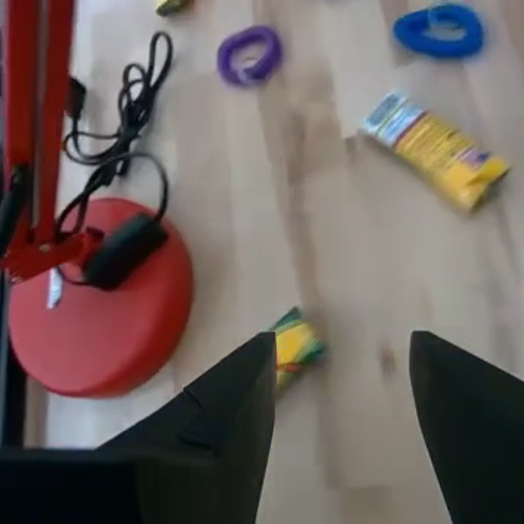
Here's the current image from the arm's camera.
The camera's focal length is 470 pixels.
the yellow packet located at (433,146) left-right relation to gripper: Right
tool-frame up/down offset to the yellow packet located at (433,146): Up by 1.1in
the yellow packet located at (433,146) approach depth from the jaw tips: 7.6in
